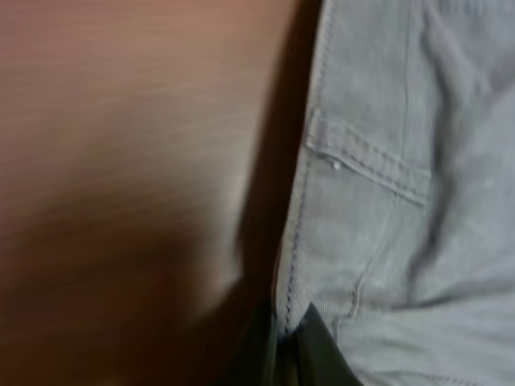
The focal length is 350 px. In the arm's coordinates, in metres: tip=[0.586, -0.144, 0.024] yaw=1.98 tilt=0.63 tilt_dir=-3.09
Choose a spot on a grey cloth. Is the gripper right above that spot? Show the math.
Grey cloth: pixel (455, 252)
Going straight down, the gripper lands at: (266, 300)
Error right in the image ≈ 0.072 m
Error up in the image ≈ 0.017 m
Image right, in the arm's axes = (cos(yaw), sin(yaw)) = (cos(1.98), sin(1.98)) = (-0.398, 0.917)
Image up, in the arm's axes = (-sin(yaw), cos(yaw)) = (-0.917, -0.398)
Move = error right × image right + error up × image up = 0.072 × (-0.398, 0.917) + 0.017 × (-0.917, -0.398) = (-0.044, 0.059) m
New position = tip + move = (0.586, -0.144) + (-0.044, 0.059) = (0.542, -0.085) m
Distance to move = √((-0.044)² + 0.059²) = 0.074 m
Lined up (within 0.02 m)? 0.074 ≥ 0.02, so no
